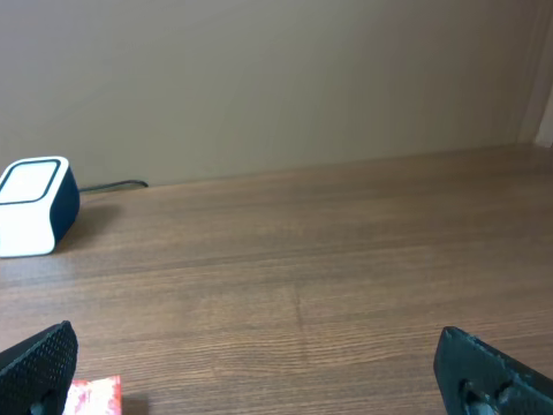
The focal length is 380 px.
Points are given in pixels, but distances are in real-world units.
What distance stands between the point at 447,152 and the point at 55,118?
637 mm

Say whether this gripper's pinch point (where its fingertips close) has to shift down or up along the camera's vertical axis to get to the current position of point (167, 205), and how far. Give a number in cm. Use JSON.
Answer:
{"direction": "up", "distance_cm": 3.7}

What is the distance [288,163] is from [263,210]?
143 mm

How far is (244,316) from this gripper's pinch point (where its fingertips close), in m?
0.254

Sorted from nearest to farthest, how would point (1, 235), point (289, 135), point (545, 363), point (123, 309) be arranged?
point (545, 363) → point (123, 309) → point (1, 235) → point (289, 135)

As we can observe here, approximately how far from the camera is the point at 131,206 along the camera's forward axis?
54.8 cm

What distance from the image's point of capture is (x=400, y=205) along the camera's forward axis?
1.652ft

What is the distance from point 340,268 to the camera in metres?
0.393

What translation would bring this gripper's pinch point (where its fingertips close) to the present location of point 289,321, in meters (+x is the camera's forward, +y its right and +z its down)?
(0.238, 0.017, 0.066)

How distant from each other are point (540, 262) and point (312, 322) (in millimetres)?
244

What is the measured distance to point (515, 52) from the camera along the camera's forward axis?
1.945 ft

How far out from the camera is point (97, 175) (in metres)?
0.591

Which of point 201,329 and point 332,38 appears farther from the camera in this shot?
point 332,38

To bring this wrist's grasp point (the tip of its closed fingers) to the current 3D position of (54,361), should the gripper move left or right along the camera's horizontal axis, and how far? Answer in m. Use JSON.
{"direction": "left", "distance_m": 0.046}

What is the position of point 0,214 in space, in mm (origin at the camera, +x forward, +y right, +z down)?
(426, -331, 9)

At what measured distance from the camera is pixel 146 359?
302 millimetres

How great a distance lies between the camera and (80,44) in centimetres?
49.8

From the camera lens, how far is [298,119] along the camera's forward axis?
23.40 inches

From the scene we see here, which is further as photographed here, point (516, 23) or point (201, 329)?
point (516, 23)

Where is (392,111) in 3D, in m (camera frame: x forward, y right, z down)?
(0.610, 0.185, -0.155)

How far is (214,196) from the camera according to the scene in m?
0.562

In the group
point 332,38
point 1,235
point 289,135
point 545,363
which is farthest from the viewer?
point 289,135

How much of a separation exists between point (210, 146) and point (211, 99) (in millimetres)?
75

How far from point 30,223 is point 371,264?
1.300 ft

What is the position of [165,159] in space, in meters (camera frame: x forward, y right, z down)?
(0.594, -0.180, -0.077)

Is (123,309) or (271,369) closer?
(271,369)

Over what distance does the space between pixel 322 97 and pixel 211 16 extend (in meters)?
0.199
